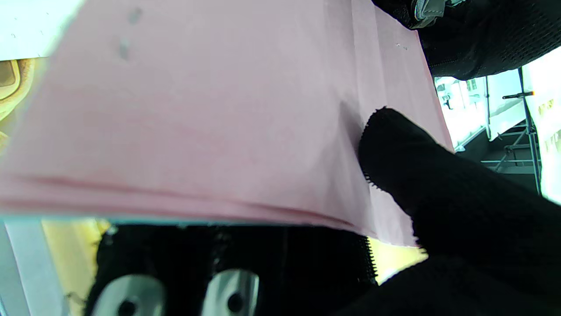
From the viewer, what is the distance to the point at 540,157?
1.109 meters

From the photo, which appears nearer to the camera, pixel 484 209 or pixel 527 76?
pixel 484 209

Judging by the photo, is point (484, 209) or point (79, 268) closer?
point (484, 209)

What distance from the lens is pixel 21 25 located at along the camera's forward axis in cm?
29.4

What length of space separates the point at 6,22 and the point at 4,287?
336 mm

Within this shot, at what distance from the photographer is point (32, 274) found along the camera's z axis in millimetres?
319

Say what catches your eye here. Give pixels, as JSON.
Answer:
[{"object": "pink sheets", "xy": [210, 109]}]

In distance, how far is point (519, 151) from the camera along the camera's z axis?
4.201m

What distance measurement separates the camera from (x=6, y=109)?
1.108ft

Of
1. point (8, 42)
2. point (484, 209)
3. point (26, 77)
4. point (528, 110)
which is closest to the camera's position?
point (484, 209)

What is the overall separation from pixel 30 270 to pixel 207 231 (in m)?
0.422

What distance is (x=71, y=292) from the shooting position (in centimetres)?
33.4

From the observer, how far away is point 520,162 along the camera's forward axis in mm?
4167

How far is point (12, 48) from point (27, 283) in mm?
326

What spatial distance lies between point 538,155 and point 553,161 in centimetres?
13.5

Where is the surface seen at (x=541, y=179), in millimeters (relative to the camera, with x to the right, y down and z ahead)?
(1245, 103, 1113)

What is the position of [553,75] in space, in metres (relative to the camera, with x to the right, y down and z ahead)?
(1.563, -0.471, 1.325)

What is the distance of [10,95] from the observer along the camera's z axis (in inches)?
13.53
